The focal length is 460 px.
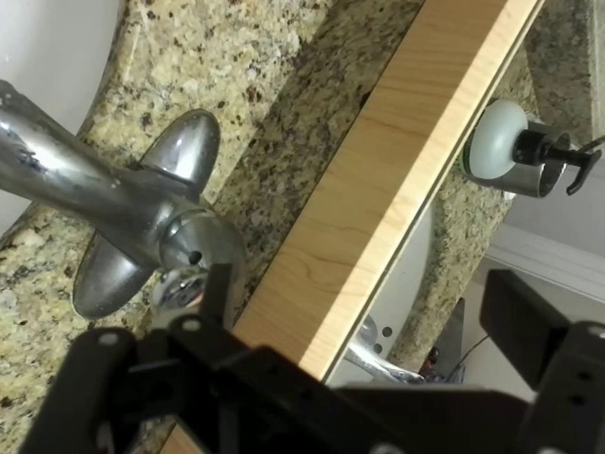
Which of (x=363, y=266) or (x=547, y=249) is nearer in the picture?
(x=363, y=266)

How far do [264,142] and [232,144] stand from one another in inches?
0.92

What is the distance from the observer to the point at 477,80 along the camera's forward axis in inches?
10.40

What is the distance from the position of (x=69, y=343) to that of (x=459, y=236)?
57.7 cm

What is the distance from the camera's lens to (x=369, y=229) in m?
0.263

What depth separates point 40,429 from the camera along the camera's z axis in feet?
0.256

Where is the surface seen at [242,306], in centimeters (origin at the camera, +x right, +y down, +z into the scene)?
(-3.9, 5.2, 29.8)

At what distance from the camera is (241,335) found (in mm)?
289

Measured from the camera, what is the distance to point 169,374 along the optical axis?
11.0 cm

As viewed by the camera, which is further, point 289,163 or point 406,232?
point 289,163

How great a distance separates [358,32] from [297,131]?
82 millimetres

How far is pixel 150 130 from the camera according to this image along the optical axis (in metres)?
0.290

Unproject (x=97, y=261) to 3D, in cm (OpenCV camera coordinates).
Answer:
(-13.2, 2.2, 29.2)

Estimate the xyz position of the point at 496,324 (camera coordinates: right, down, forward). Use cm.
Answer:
(6.3, 3.2, 15.5)

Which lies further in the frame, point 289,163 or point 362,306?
point 289,163

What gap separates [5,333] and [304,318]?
18.2 centimetres

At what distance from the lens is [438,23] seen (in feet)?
0.951

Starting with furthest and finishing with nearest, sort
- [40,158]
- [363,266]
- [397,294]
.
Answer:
[397,294], [363,266], [40,158]

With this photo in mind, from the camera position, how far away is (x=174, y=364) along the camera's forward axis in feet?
0.357

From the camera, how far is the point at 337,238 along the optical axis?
27.4 cm

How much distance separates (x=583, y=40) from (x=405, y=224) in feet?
1.770

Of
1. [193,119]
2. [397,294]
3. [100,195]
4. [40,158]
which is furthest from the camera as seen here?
[397,294]

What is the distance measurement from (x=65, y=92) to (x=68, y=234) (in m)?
0.086
